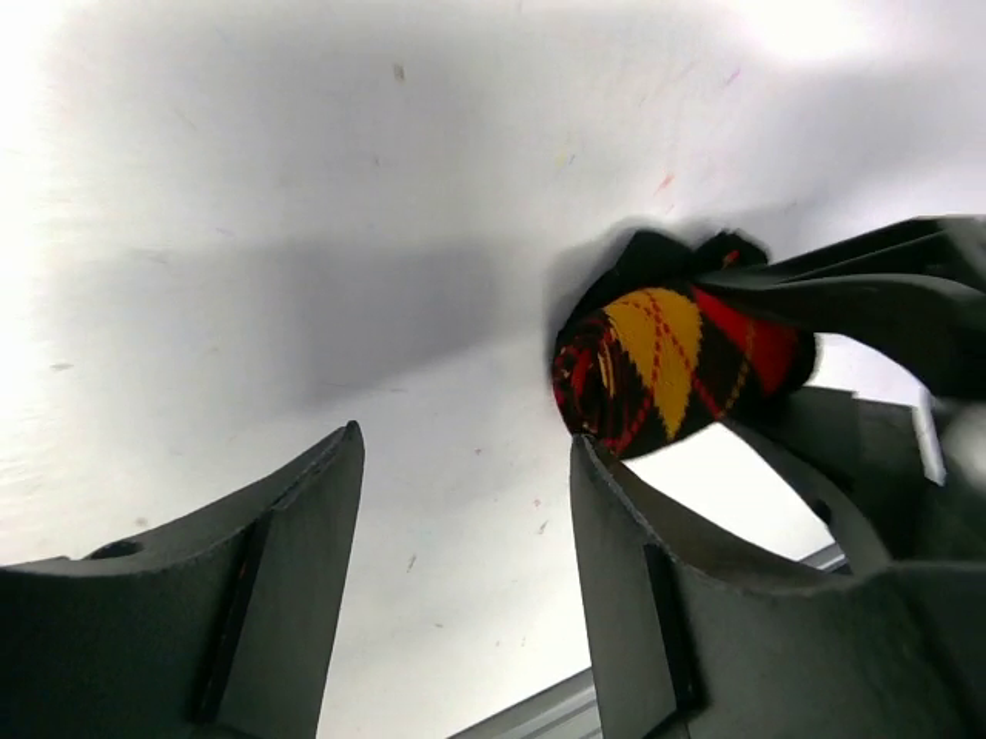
Q: How far do the fingertips need to slide left or right to match up with the sock in centimetres? Use signs: + is right.
A: 5.5
Q: What's the approach distance from the fingertips to the sock in centimetres?
A: 3.4
